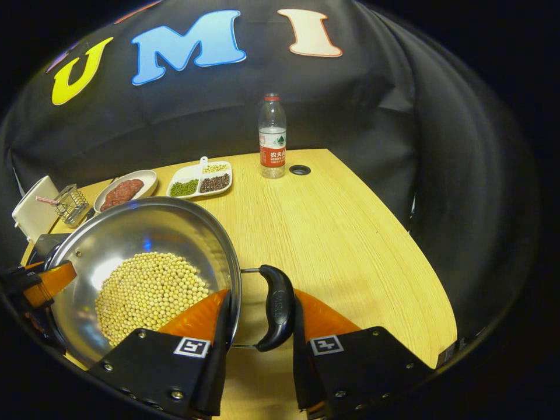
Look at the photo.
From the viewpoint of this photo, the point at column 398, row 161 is 56.5 centimetres away.
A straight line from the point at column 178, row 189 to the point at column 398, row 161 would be 70.9 centimetres long.
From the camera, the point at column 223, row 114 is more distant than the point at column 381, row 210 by 11.7 centimetres.
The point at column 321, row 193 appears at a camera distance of 38.7 centimetres.
